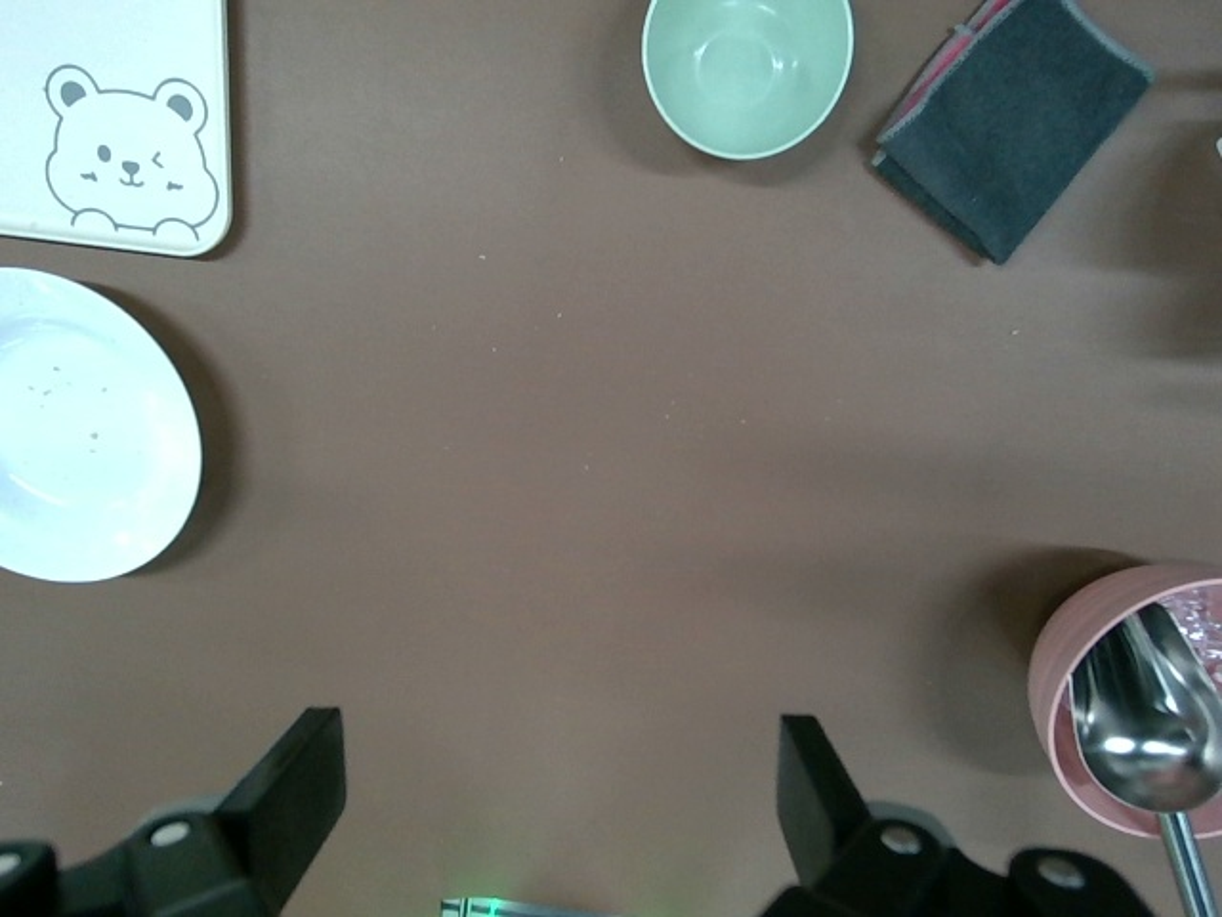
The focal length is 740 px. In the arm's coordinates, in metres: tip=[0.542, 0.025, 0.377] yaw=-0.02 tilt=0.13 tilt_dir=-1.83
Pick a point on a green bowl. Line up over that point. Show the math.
Green bowl: pixel (745, 75)
Where the gripper would land: (612, 416)
Gap right in the image ≈ 0.087 m
Gap up in the image ≈ 0.221 m
Image right, in the arm's axes = (cos(yaw), sin(yaw)) = (cos(-0.02), sin(-0.02)) = (1.000, -0.020)
Image up, in the arm's axes = (-sin(yaw), cos(yaw)) = (0.020, 1.000)
Move = gap right · image right + gap up · image up = 0.087 · (1.000, -0.020) + 0.221 · (0.020, 1.000) = (0.091, 0.219) m
Target = tip + move = (0.542, 0.025) + (0.091, 0.219) = (0.633, 0.244) m
Distance to move = √(0.091² + 0.219²) = 0.237 m
Lined up before moving (within 0.02 m)? 0.237 ≥ 0.02, so no
